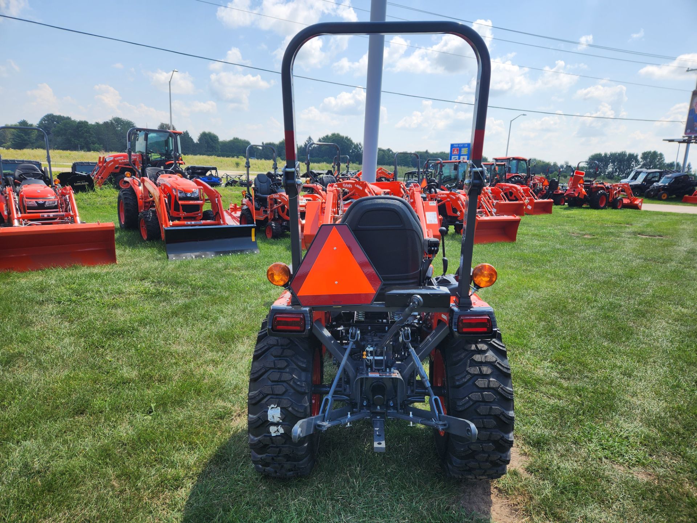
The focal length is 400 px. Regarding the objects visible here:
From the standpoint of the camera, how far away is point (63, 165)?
26.8 meters

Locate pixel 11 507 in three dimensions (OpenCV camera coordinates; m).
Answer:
(-1.84, 1.34, 2.16)

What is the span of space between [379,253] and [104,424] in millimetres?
2353

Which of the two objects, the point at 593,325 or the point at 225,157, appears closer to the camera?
the point at 593,325

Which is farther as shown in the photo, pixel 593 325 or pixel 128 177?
pixel 128 177

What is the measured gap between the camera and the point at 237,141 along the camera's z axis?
222 ft

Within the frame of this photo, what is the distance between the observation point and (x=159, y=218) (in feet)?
27.2

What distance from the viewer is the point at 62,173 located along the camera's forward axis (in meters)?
15.2

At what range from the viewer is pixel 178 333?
14.3ft

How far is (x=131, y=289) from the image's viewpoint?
5676 millimetres

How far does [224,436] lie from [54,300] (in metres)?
3.73

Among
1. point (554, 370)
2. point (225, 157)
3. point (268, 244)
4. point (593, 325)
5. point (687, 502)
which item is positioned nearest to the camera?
point (687, 502)

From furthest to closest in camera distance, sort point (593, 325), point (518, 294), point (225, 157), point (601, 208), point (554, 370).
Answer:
1. point (225, 157)
2. point (601, 208)
3. point (518, 294)
4. point (593, 325)
5. point (554, 370)

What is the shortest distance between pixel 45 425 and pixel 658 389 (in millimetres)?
4961

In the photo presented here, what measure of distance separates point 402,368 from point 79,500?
1.98 metres

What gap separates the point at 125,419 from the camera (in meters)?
2.95

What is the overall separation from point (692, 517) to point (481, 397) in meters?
1.36

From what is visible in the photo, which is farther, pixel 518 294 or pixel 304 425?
pixel 518 294

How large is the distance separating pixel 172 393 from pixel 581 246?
33.0 feet

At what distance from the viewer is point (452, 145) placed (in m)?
27.2

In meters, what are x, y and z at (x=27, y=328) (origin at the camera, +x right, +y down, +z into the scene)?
(-3.47, 0.73, 4.29)

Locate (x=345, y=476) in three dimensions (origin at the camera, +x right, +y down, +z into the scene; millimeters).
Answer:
(-21, 1325, 2447)

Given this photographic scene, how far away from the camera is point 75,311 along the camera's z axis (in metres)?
4.82
